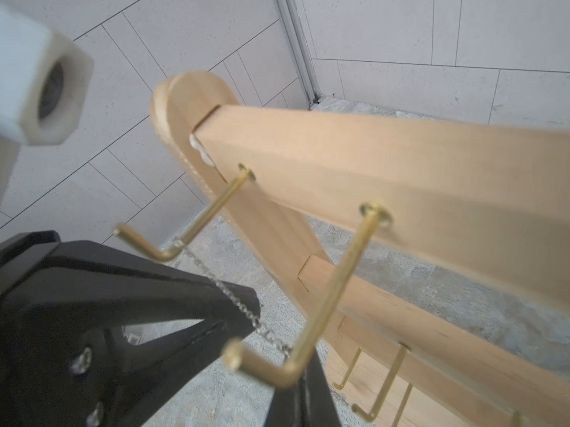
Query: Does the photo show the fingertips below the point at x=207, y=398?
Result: no
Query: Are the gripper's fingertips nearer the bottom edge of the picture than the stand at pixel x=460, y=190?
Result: yes
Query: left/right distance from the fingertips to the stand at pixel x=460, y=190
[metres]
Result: 0.023 metres right
